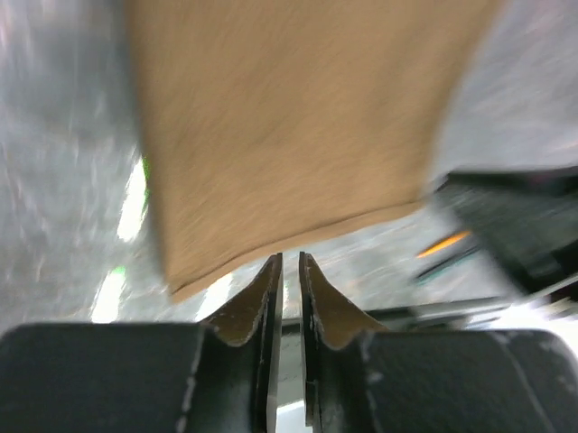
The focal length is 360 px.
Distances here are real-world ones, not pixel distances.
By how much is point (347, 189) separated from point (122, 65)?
0.591 ft

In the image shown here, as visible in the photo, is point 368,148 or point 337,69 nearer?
point 337,69

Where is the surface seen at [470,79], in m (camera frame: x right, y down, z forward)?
(0.157, -0.123, 0.311)

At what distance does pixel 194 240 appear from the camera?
0.232m

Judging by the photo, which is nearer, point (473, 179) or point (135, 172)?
point (135, 172)

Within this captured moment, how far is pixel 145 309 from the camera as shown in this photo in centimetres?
24.2

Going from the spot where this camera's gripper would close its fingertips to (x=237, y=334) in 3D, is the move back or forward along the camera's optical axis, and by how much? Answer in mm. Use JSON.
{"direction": "back", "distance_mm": 79}

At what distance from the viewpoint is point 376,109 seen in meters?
0.261

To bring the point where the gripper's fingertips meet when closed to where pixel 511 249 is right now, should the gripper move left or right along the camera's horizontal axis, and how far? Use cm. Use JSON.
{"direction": "right", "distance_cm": 12.6}

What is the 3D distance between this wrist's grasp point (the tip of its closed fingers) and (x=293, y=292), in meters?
0.181

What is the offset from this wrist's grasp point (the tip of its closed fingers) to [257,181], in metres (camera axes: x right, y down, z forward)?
(-0.022, -0.043, 0.085)

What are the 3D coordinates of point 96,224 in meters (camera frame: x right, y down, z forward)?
(-0.109, 0.003, 0.194)

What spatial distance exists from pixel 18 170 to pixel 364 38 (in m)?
0.206

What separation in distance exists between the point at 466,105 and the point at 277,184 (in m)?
0.206

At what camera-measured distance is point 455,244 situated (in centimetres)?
46.0

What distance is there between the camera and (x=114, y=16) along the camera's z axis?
6.02 inches

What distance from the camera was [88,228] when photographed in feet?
0.633

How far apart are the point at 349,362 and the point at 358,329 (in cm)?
3.2

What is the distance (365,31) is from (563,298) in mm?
198

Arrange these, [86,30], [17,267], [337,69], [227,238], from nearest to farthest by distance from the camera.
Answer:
[86,30], [17,267], [337,69], [227,238]

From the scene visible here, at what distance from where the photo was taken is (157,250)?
224 mm

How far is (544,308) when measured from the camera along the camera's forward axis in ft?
0.644

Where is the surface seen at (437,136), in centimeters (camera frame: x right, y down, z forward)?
(13.2, -7.5, 32.5)

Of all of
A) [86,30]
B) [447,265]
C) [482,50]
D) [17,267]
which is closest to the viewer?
[86,30]

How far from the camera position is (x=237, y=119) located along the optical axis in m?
0.203

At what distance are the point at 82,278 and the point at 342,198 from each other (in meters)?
0.190

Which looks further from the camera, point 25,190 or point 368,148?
point 368,148
